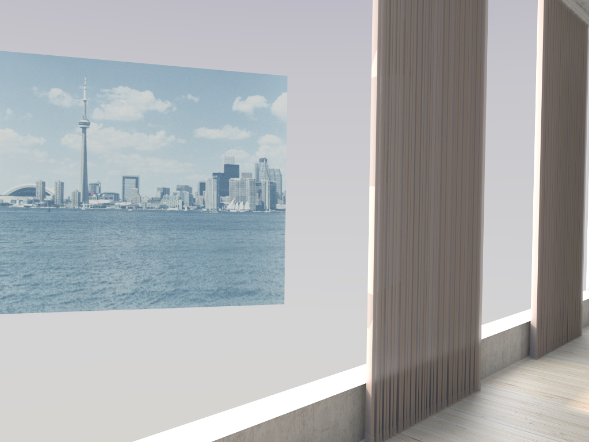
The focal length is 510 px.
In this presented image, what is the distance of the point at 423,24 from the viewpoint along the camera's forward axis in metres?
2.53

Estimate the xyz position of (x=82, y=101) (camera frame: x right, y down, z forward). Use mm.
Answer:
(-12283, -6917, 29561)

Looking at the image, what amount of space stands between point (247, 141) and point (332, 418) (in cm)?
3068

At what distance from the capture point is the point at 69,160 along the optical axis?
2946cm

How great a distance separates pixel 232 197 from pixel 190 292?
643 cm

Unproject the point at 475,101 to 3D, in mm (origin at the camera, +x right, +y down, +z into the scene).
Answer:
(1052, -692, 2956)

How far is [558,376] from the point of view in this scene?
3356mm

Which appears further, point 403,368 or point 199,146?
point 199,146

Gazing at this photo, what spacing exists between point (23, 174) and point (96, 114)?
17.4 feet

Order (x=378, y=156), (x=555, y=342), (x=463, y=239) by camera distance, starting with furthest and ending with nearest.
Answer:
(x=555, y=342), (x=463, y=239), (x=378, y=156)

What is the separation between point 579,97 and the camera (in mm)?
4334

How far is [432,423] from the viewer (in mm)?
2577

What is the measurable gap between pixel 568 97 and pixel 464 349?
2.43 meters

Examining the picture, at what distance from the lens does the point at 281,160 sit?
32789mm

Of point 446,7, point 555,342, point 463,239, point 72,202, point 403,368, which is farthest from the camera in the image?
point 72,202

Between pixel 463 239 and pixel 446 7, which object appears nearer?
pixel 446 7

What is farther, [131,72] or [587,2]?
[131,72]

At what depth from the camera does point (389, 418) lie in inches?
95.0

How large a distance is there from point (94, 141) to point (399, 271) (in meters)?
30.3

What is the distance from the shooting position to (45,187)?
2913cm

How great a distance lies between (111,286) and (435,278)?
30065 millimetres

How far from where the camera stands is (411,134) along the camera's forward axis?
2483mm

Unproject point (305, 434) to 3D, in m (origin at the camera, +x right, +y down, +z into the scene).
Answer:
(0.04, 0.88, 2.09)
